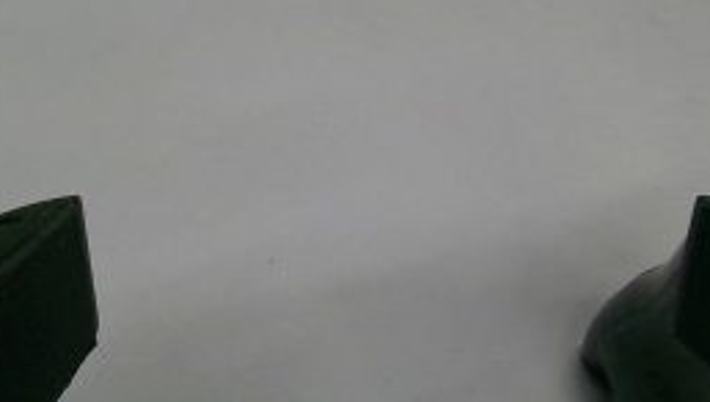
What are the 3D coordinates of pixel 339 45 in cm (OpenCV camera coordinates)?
(-0.7, -6.8, 26.0)

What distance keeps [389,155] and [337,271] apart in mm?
57

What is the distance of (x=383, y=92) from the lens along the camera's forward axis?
0.248m

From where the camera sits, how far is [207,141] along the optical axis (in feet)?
0.687

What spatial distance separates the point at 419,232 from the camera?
0.206m

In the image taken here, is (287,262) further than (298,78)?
No

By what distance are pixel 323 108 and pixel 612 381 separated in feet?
0.452

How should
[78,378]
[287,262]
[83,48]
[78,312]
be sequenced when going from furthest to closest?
[83,48] → [287,262] → [78,378] → [78,312]

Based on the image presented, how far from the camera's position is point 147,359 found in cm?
15.8

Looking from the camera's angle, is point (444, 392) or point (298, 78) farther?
point (298, 78)

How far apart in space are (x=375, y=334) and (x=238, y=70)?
0.394ft

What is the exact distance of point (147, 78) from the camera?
0.728 ft

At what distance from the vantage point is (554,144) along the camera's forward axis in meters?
0.252

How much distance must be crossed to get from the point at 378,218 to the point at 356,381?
59 mm

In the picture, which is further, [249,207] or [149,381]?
[249,207]

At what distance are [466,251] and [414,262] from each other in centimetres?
2.0

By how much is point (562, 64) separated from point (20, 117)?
0.235 meters

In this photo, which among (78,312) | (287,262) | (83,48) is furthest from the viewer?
(83,48)

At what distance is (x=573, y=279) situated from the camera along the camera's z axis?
8.24 inches

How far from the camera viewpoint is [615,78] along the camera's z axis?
0.293 metres

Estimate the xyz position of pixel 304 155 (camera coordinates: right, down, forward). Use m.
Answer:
(-0.019, -0.016, 0.216)

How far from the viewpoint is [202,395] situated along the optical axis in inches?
6.12

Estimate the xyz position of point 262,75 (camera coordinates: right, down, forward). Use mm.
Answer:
(-37, -50, 237)
